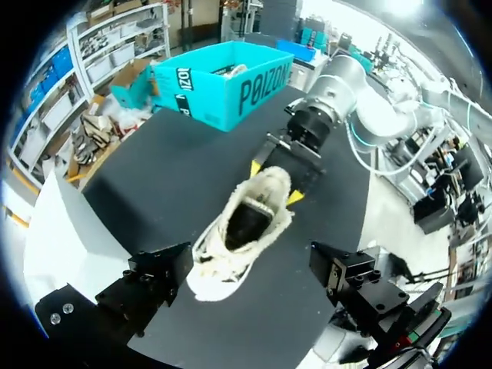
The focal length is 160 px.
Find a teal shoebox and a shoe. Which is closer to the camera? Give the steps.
Teal shoebox: at (194, 88), depth ≈ 31.6 cm
Shoe: at (255, 217), depth ≈ 22.9 cm
Comparison: 22.9 < 31.6
Answer: shoe
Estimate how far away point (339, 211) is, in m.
0.339
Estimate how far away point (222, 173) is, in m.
0.343
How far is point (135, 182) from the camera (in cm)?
30.4
